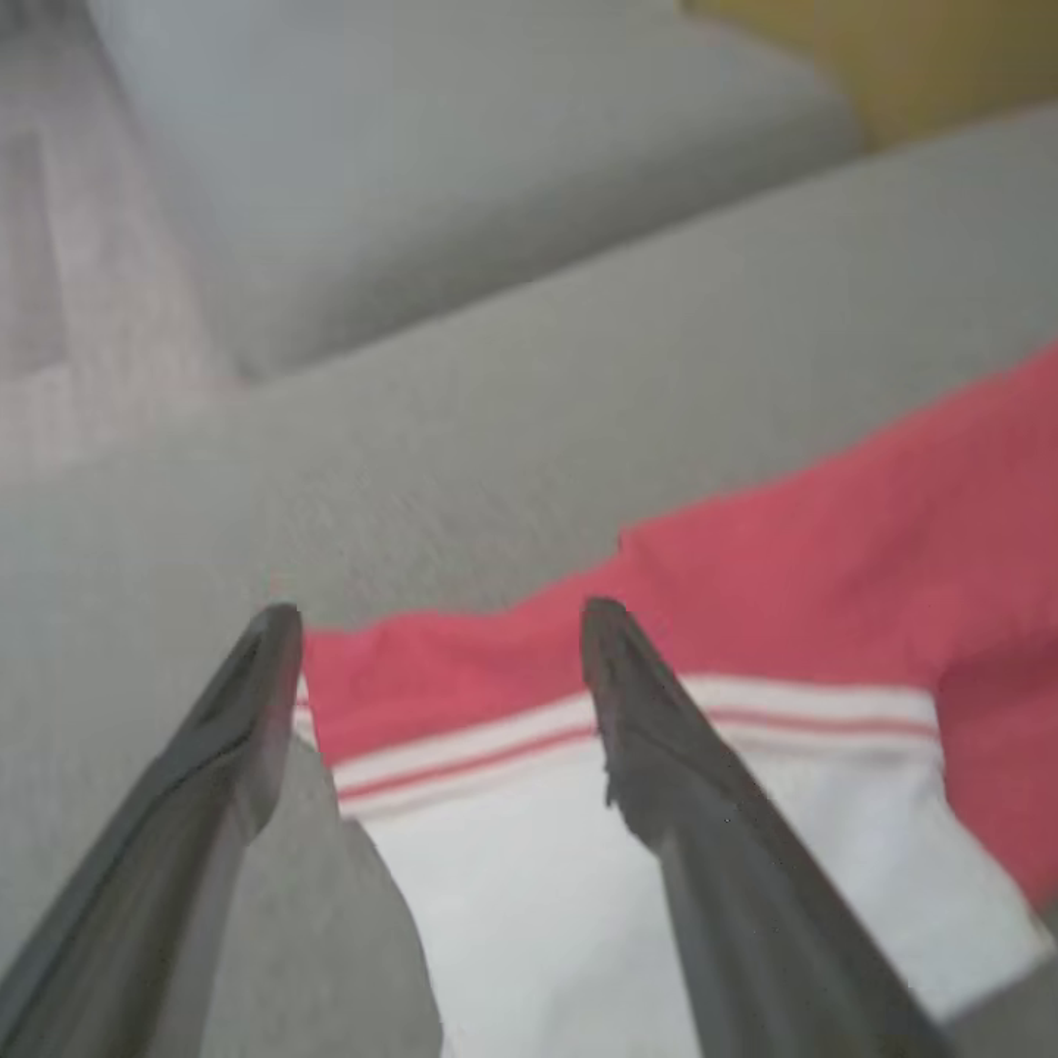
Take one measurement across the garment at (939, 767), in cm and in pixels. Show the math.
Actual span ≈ 14.7 cm
Edge pixels: (820, 465), (1020, 974)
Span in pixels = √((1020 - 820)² + (974 - 465)²) = 547 px
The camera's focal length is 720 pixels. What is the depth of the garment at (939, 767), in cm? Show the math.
Depth = focal length · actual span / span in pixels = 720 · 14.7 / 547 = 19.3 cm
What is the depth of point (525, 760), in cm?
20.4
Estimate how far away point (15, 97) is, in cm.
207.9
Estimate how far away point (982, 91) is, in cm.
59.6
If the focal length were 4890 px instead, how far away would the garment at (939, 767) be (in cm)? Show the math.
Depth = focal length · actual span / span in pixels = 4890 · 14.7 / 547 = 131.4 cm
